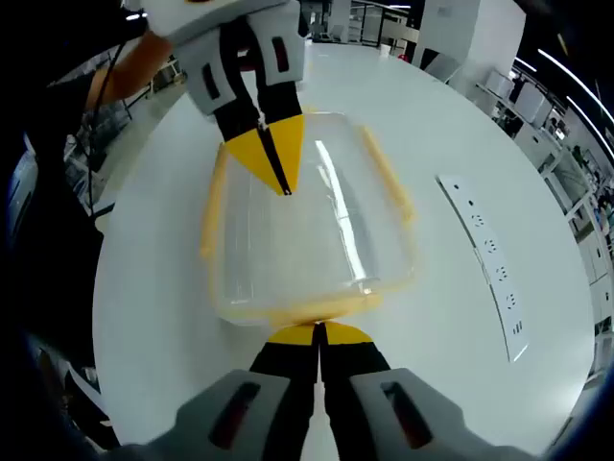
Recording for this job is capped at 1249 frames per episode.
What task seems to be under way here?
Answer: Handling a clear plastic box with grippers
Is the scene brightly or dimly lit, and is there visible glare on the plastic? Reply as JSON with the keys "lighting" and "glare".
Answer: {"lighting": "bright", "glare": true}
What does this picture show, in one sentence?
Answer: Two grippers with yellow and black tips reach toward a clear plastic box with yellow edges on a white table, with a white power strip lying to the right.
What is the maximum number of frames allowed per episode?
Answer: 1249 frames
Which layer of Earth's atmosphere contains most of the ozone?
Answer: The stratosphere
How far away does the point at (465, 159) sit from the point where this was shot? (in cm) Round it. Digits only.
Answer: 31
